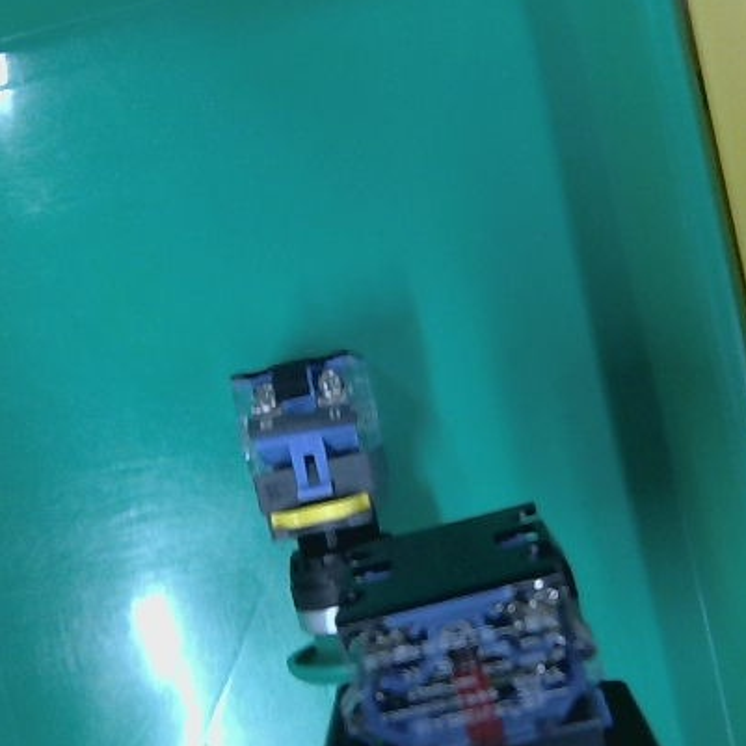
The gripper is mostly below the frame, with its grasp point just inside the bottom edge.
Give me the fingertip distance to the held green button at (x=317, y=663). (Unit: meters) Leave out the unit. Answer: 0.079
